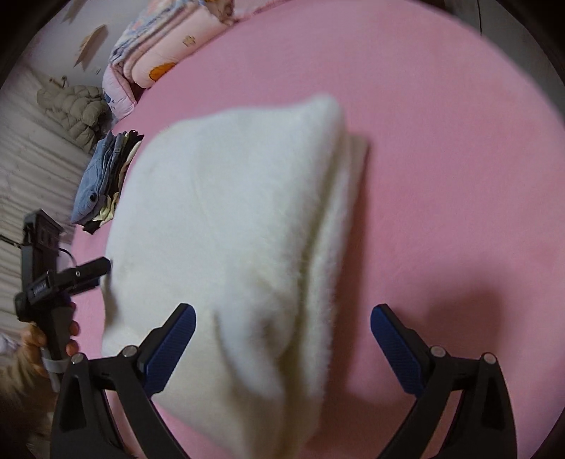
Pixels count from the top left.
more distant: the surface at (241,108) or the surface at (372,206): the surface at (241,108)
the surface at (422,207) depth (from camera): 12.3 centimetres
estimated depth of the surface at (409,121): 14.5 centimetres
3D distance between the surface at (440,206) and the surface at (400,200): 3.0 centimetres
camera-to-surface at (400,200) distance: 13.2 centimetres
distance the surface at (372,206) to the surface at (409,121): 9.6 centimetres
